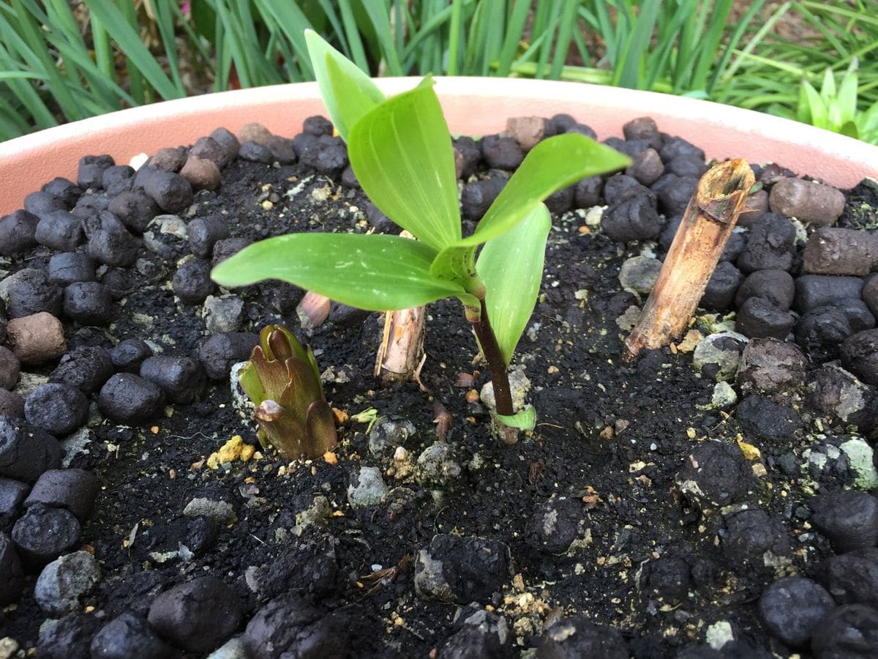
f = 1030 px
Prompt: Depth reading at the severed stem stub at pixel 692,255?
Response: 32.2 centimeters

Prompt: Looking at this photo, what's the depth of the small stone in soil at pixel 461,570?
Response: 28.1 centimeters

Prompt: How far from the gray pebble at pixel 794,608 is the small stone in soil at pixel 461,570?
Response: 8.7 centimeters

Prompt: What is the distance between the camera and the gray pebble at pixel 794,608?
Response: 26.5 centimeters

